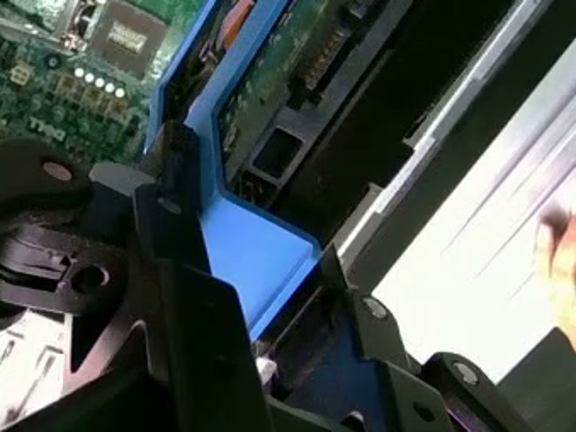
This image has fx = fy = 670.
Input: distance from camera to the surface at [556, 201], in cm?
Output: 55.4
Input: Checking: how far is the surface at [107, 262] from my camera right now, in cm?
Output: 10.6
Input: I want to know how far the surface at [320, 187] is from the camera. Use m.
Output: 0.139
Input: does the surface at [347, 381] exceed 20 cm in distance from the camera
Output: No
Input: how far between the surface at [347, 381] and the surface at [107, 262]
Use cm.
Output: 4.4
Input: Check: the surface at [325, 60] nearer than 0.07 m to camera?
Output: No
